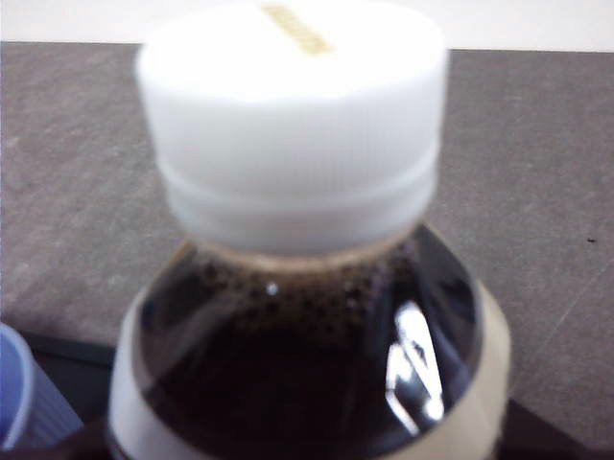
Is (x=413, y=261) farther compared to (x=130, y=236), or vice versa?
(x=130, y=236)

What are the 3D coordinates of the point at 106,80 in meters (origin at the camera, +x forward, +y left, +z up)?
(0.509, 0.243, 0.175)

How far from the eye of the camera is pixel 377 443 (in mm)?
93

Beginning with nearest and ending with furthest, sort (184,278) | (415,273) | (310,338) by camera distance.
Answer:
(310,338) → (184,278) → (415,273)

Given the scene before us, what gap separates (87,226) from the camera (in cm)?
33.7

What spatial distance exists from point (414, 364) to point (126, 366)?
3.89 inches

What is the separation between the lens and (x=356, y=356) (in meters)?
0.119

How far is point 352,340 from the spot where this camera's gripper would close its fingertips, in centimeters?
1.2

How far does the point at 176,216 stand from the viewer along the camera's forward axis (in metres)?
0.332

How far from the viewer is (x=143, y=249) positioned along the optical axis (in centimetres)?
31.8

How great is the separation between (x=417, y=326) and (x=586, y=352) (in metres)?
0.127

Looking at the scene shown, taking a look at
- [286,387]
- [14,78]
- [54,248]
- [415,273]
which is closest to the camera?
[286,387]

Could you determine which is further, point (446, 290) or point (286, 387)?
point (446, 290)

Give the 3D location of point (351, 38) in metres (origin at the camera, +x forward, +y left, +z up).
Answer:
(0.319, -0.027, 0.140)

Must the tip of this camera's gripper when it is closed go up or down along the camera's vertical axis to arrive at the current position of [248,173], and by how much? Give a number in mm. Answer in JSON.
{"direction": "up", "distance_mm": 57}

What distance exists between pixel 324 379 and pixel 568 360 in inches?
7.60

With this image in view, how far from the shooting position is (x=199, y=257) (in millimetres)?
202

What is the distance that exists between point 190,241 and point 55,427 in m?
0.181

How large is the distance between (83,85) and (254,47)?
0.308 m

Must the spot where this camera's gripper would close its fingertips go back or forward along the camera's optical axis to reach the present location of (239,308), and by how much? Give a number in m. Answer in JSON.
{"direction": "forward", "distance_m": 0.019}

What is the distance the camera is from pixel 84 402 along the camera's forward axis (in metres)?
0.234

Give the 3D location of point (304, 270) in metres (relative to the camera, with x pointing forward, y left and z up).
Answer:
(0.162, 0.004, -0.016)

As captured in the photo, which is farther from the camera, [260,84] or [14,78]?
[14,78]

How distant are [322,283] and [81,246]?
243mm

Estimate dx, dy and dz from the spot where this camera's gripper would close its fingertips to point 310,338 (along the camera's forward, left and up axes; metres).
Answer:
(0.000, 0.002, -0.002)

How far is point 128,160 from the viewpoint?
0.395 m

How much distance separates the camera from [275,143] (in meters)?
0.215
